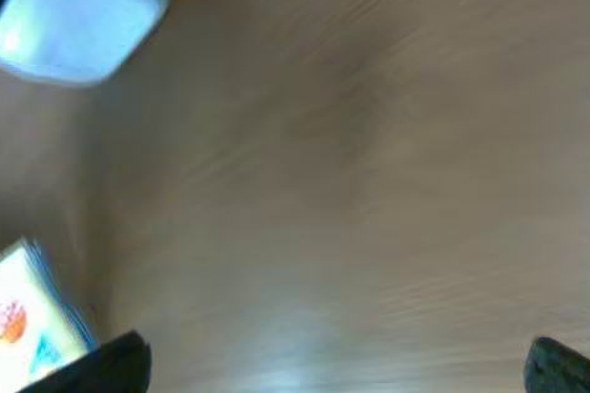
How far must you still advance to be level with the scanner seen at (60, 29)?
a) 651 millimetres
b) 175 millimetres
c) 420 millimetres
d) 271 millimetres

b

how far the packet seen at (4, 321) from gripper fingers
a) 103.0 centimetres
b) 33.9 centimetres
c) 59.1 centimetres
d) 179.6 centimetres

b

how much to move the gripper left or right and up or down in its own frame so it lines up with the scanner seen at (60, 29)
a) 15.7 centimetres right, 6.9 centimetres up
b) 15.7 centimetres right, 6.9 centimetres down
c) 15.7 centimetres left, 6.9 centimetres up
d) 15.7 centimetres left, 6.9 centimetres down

c

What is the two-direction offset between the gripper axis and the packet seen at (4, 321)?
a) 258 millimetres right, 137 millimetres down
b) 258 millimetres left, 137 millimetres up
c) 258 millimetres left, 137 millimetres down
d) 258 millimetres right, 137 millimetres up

c

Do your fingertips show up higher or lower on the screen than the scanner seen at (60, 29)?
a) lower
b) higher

a

